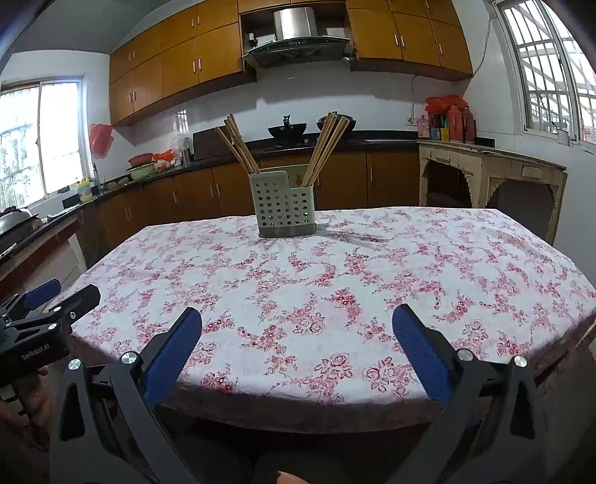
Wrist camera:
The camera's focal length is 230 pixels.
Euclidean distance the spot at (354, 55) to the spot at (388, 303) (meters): 1.98
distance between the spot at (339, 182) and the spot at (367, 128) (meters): 0.78
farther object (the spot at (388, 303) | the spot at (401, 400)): spot at (388, 303)
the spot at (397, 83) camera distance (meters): 1.65
